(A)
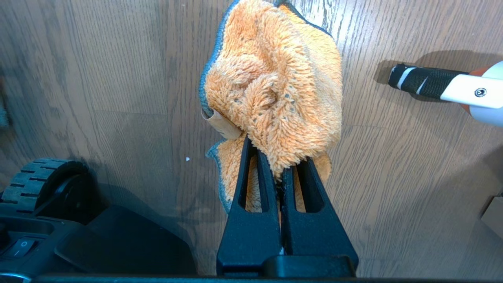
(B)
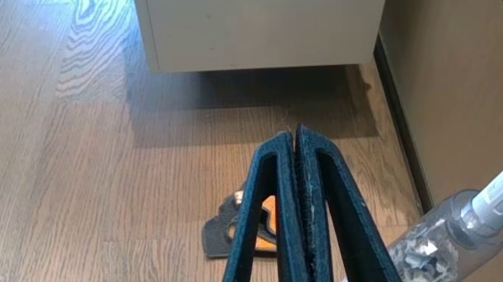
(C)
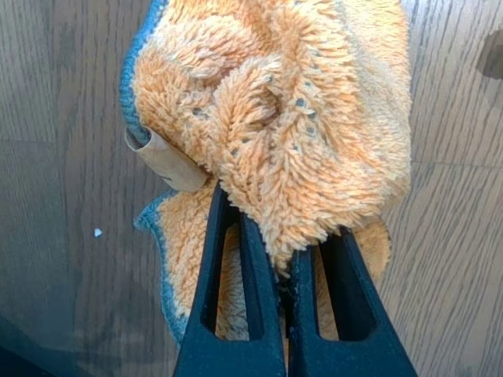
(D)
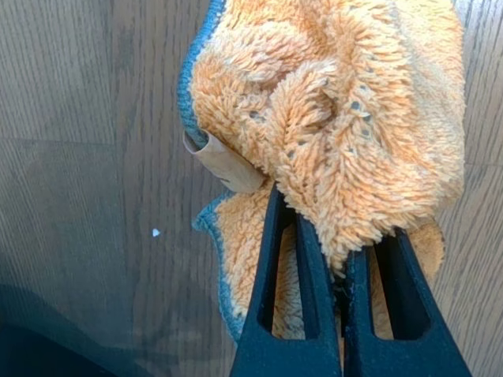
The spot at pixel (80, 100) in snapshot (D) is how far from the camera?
427 millimeters.
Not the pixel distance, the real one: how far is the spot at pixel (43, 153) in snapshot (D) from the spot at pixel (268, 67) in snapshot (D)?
373 millimeters.
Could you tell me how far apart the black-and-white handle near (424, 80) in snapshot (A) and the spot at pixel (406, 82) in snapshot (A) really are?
22 millimeters.
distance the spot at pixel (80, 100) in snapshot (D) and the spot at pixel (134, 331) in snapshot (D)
232 millimeters.
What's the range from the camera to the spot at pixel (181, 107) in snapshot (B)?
989 millimeters.
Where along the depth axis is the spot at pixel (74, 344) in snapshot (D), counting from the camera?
525 millimeters.
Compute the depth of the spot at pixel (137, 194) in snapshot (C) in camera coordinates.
442 millimeters.
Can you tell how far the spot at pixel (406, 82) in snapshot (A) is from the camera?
331 millimeters.
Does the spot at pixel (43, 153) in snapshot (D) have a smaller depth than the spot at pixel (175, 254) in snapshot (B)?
Yes.
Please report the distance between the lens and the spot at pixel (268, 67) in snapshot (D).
123 millimeters.
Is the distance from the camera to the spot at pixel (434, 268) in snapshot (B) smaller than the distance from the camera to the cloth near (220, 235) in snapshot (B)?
Yes.
